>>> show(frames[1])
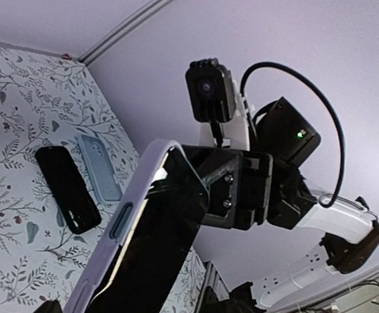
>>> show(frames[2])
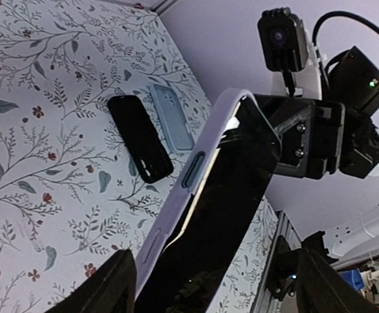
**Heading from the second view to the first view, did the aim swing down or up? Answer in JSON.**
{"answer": "up"}

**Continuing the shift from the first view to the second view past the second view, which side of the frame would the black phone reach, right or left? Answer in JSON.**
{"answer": "right"}

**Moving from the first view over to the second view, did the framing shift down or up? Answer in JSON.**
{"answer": "down"}

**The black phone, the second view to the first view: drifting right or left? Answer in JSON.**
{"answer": "left"}

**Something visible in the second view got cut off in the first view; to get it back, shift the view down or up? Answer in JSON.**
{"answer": "down"}

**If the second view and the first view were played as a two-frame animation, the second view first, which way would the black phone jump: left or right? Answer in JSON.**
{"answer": "left"}

